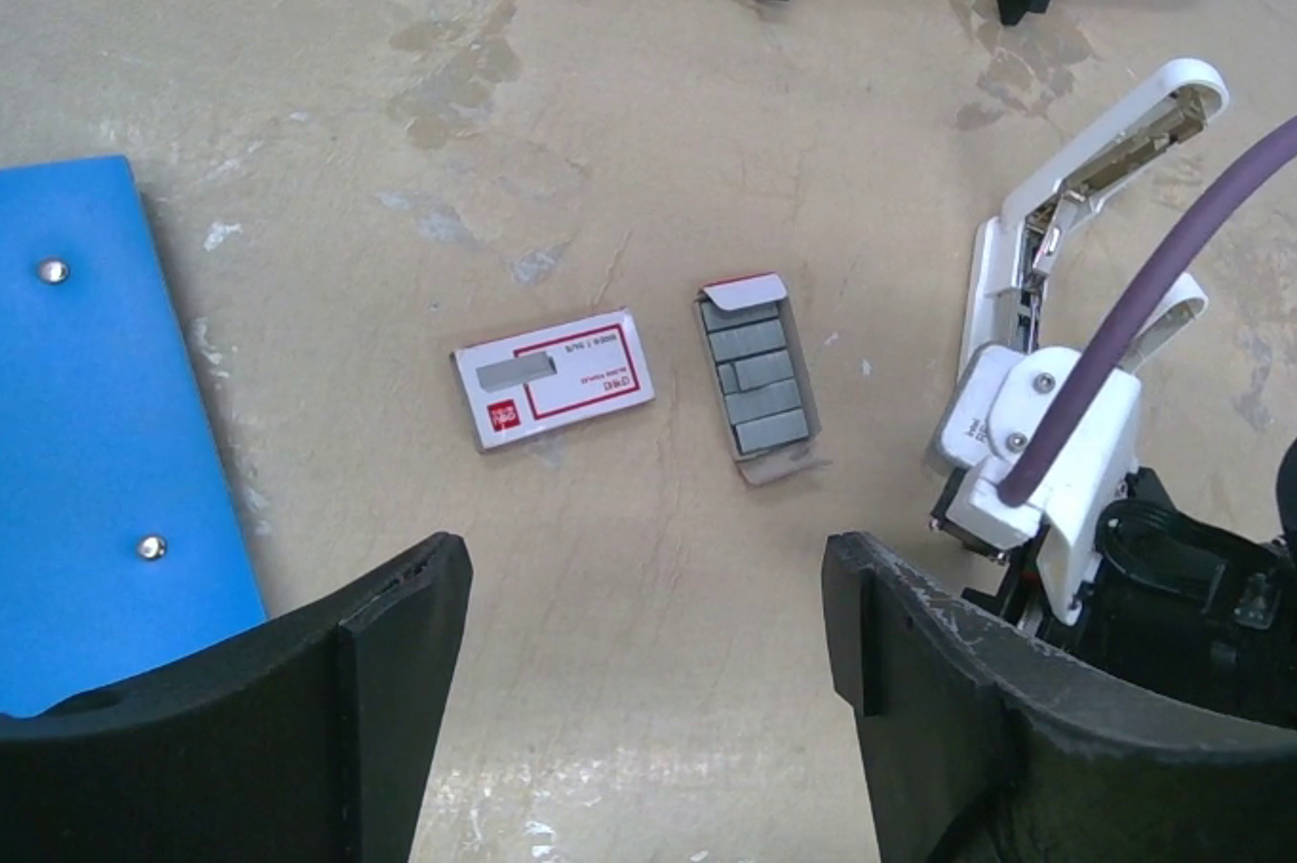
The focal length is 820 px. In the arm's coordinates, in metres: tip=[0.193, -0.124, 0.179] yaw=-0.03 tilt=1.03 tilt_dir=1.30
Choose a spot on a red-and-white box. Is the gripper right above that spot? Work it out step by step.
Red-and-white box: pixel (554, 379)
Where the gripper would land: (501, 547)
Offset right in the picture ≈ 0.014 m
Offset up in the picture ≈ 0.060 m
Picture right, in the arm's axes = (cos(yaw), sin(yaw)) = (cos(-0.03), sin(-0.03)) = (1.000, -0.030)
Picture up, in the arm's axes = (-sin(yaw), cos(yaw)) = (0.030, 1.000)
Move = offset right × picture right + offset up × picture up = 0.014 × (1.000, -0.030) + 0.060 × (0.030, 1.000) = (0.016, 0.060) m
Goal = tip + move = (0.193, -0.124) + (0.016, 0.060) = (0.209, -0.064) m
Distance to move = √(0.016² + 0.060²) = 0.062 m
Lined up (within 0.02 m)? 0.062 ≥ 0.02, so no
